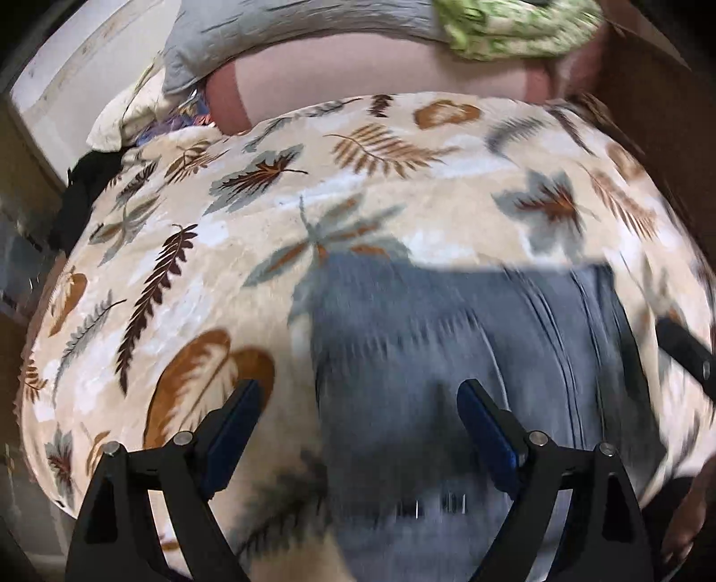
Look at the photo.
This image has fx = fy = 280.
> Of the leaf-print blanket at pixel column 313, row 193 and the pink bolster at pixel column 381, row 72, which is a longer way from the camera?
the pink bolster
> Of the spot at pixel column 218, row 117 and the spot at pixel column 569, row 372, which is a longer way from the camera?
the spot at pixel column 218, row 117
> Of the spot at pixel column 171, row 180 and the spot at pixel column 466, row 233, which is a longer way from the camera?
the spot at pixel column 171, row 180
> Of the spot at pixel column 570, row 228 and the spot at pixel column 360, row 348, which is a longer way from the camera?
the spot at pixel column 570, row 228
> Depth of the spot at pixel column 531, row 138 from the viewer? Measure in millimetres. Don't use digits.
three hundred seventeen millimetres
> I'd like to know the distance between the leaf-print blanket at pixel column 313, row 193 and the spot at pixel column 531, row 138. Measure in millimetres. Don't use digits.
three hundred sixty-six millimetres
